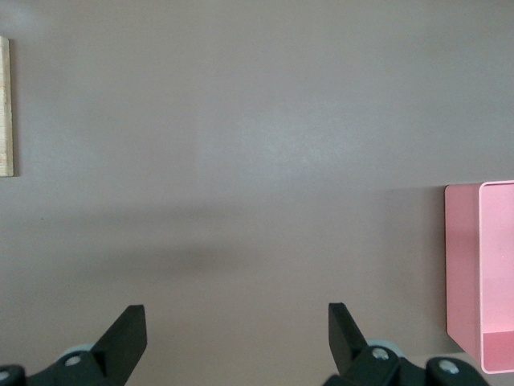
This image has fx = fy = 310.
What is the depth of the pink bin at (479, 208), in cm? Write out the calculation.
Real size ≈ 29.7 cm
Edges: (479, 183), (479, 361)
Size in pixels = 361 - 183 = 178 px
Distance = focal length · real size / size in pixels = 310 · 29.7 / 178 = 51.7 cm
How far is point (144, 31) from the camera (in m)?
0.543
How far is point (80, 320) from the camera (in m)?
0.569
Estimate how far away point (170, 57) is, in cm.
54.8
